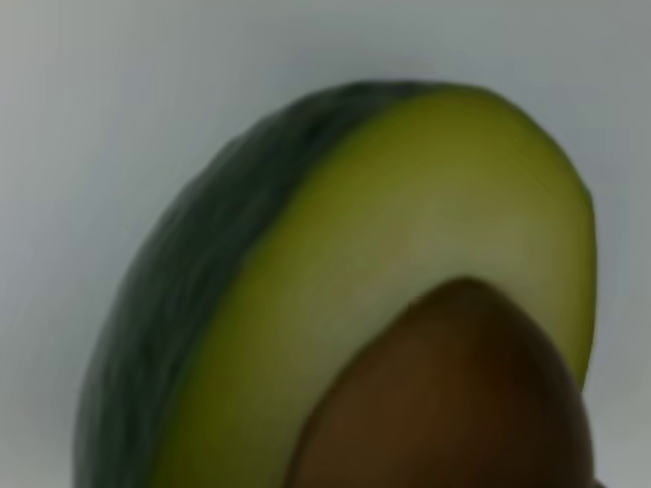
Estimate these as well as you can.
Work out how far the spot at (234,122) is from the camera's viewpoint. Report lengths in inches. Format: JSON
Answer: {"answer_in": 6.0}
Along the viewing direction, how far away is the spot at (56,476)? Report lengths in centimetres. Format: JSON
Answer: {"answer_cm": 15.9}
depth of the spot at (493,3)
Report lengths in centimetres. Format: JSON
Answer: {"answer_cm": 15.7}
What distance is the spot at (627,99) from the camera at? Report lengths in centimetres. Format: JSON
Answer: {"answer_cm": 16.6}
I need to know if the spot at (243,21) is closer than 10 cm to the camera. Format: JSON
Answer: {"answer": false}
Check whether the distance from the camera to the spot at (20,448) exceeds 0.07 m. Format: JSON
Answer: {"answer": true}
